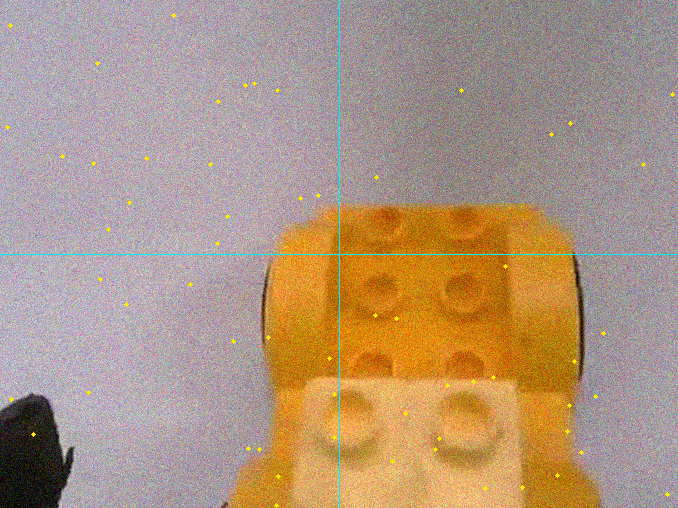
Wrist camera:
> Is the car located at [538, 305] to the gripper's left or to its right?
Right.
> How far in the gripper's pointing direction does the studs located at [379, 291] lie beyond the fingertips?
Roughly 4.0 cm.
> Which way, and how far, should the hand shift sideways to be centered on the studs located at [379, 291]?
0.3 cm left.
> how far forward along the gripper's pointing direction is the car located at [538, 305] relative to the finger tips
Roughly 2.7 cm.
